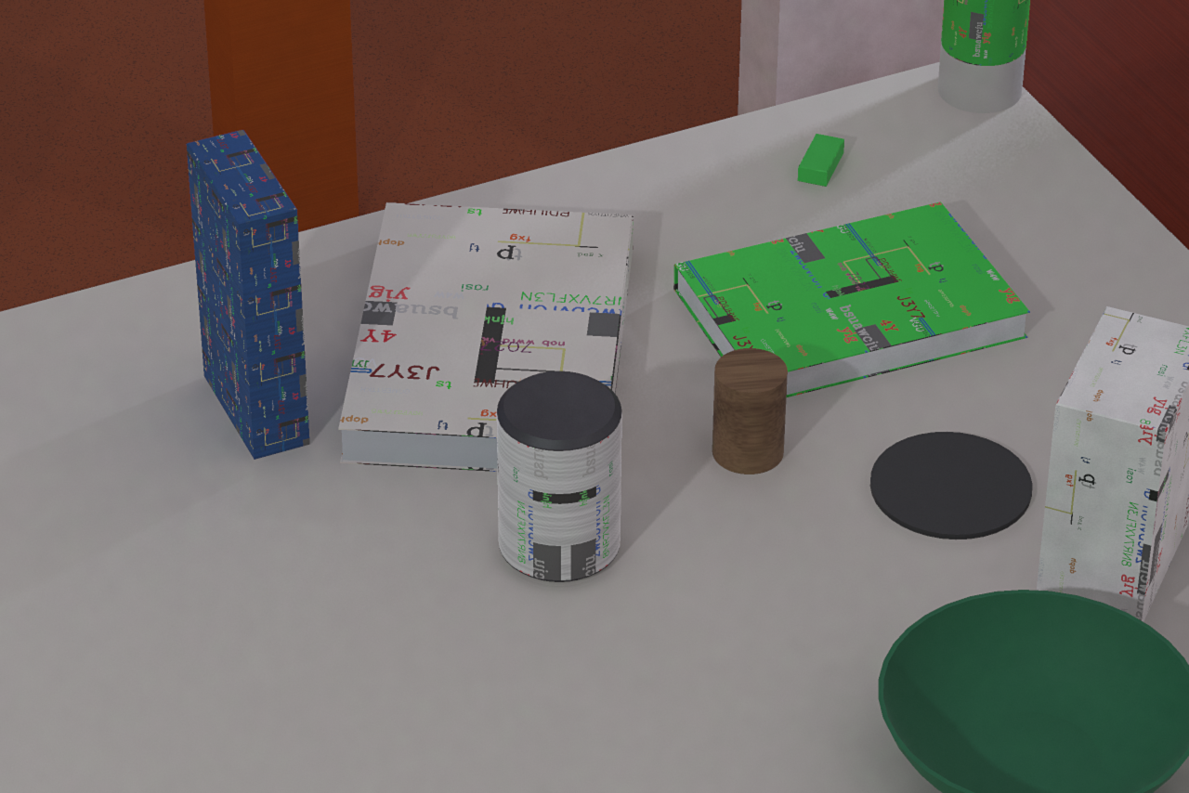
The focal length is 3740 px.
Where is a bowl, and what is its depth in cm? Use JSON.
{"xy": [1037, 696], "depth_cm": 216.5}
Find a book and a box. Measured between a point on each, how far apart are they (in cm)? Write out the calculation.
Book: at (477, 325), depth ≈ 240.5 cm
Box: at (249, 292), depth ≈ 226.1 cm
Gap across the image ≈ 13.5 cm
Depth gap = 240.5 − 226.1 = 14.4 cm
Distance = √(gap across the image² + depth gap²) = √(13.5² + 14.4²) = 19.7 cm
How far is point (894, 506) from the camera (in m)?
2.30
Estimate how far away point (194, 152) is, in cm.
228.5
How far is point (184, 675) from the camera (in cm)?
218.4
